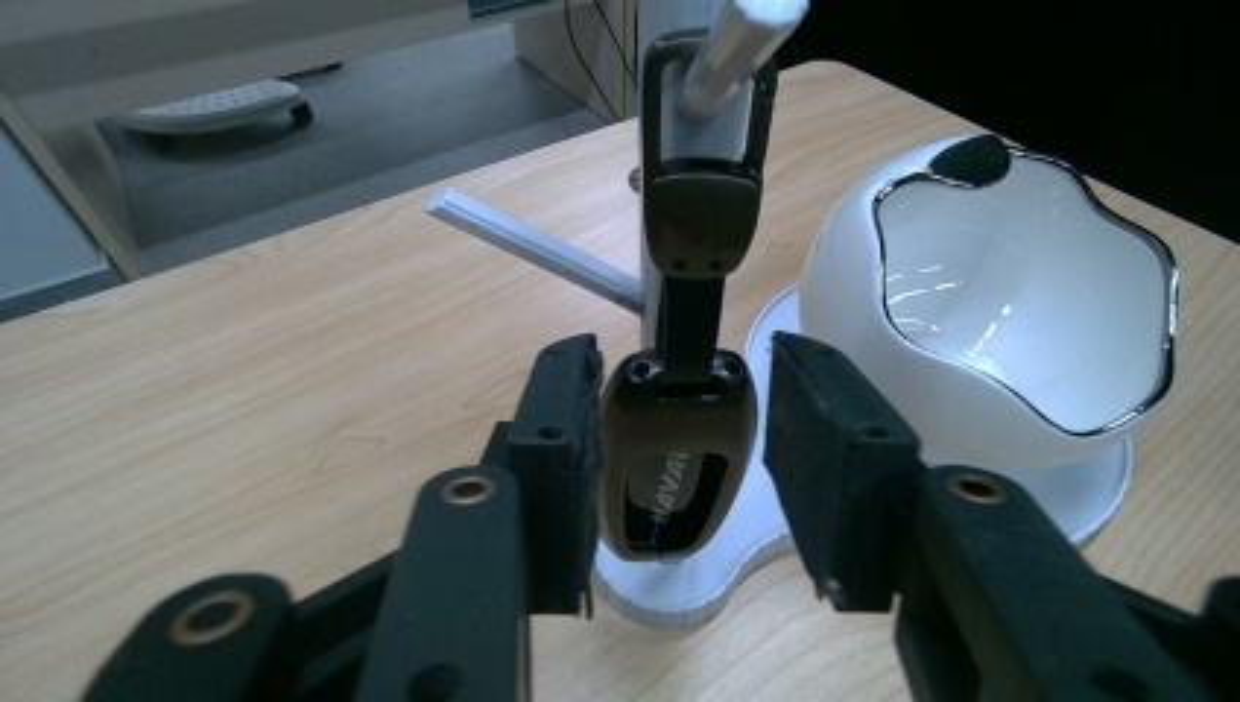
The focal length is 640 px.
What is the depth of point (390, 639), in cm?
5.1
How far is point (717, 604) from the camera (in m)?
0.228
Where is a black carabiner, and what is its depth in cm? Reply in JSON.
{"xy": [706, 144], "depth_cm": 10.7}
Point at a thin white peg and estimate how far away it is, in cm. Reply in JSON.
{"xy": [533, 250], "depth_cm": 13.7}
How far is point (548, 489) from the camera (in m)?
0.078
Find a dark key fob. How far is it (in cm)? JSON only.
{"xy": [674, 469], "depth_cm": 15.7}
